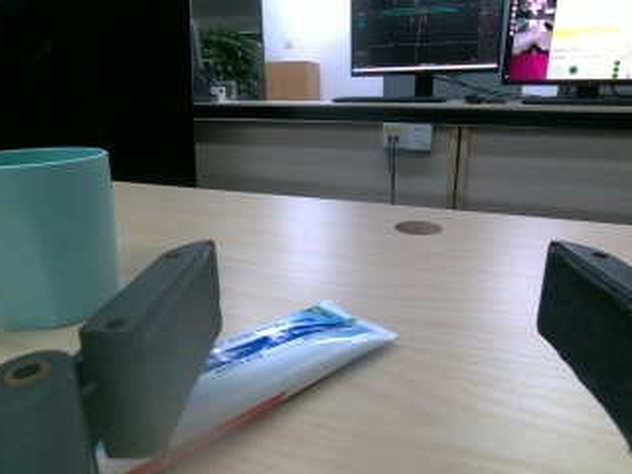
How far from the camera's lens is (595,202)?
129.0cm

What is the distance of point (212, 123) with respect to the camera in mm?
1701

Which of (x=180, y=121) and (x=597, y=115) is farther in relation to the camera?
(x=180, y=121)

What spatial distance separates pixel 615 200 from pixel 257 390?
1.452 meters

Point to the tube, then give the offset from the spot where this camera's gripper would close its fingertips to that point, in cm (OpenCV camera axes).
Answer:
[291,346], offset (-2.7, 4.5, 9.2)

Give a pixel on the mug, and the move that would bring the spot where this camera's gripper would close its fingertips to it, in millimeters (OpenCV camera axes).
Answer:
(30, 232), offset (-171, -9, 132)

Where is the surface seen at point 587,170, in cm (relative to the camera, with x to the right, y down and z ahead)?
(84.2, -20.5, 127.2)

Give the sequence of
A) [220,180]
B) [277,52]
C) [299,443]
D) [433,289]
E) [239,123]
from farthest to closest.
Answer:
[277,52], [220,180], [239,123], [433,289], [299,443]

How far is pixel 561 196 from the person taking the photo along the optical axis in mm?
1322

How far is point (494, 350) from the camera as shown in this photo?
0.230 meters

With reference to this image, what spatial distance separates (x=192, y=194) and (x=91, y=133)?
76.5 centimetres

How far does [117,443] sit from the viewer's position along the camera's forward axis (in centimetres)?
6.9

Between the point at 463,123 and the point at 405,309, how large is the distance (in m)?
0.925

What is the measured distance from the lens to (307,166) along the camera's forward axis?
1.602 m

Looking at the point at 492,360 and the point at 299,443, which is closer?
the point at 299,443

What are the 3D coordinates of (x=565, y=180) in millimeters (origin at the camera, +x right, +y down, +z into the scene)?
(790, -178, 1304)

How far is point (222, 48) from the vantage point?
86.62 inches

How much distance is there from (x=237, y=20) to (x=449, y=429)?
301.8cm

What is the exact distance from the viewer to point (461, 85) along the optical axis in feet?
5.622
